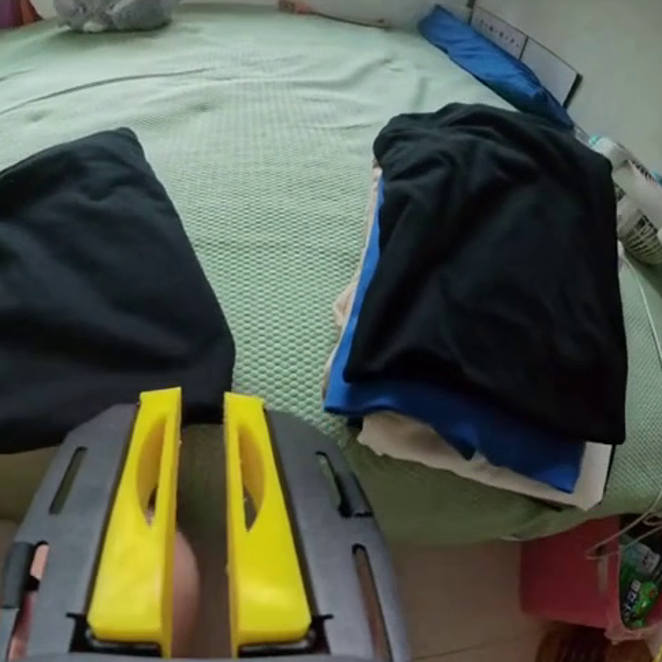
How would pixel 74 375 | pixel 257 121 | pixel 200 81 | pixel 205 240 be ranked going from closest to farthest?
1. pixel 74 375
2. pixel 205 240
3. pixel 257 121
4. pixel 200 81

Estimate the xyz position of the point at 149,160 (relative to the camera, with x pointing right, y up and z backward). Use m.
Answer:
(-0.221, 0.236, -0.449)

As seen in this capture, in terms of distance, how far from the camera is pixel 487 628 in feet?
2.180

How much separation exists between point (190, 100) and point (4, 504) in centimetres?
64.5

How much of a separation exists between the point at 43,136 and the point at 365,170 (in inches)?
19.46

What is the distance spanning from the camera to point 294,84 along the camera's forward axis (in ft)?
2.193

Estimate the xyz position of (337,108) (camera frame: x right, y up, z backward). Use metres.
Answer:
(0.032, 0.380, -0.622)

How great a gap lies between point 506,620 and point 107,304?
0.983m

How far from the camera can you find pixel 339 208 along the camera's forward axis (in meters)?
0.449

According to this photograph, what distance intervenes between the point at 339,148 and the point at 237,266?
0.276m

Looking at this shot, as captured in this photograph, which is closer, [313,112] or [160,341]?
[160,341]

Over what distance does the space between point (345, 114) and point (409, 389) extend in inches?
21.77

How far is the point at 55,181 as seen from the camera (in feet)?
1.100

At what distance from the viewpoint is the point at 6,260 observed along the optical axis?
27.9cm

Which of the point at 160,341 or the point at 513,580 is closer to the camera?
the point at 160,341

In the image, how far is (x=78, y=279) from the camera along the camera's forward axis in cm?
29.5

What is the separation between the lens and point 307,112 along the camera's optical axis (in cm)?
59.1

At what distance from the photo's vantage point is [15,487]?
0.709 feet

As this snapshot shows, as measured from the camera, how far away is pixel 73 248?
31.0 cm

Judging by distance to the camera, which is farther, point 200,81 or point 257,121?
point 200,81

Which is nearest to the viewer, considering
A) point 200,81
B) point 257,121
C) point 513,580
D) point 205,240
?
point 205,240

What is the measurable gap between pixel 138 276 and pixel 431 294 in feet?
0.800

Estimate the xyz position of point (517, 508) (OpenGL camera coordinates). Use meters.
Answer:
(0.200, -0.164, -0.349)
